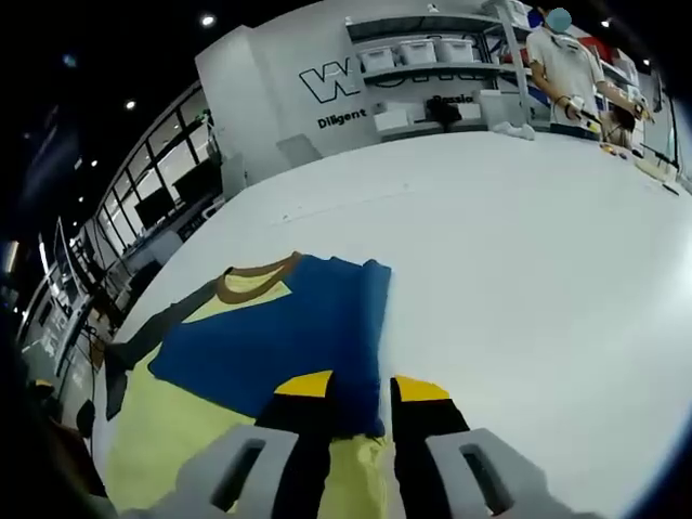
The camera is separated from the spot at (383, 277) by 20cm.
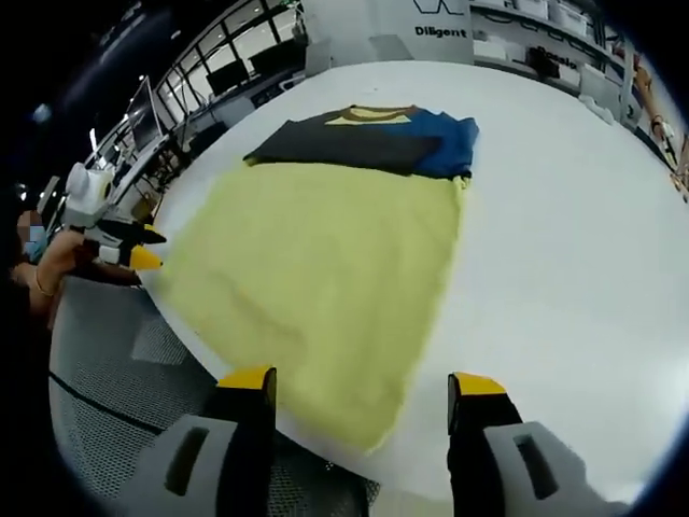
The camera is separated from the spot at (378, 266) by 17cm.
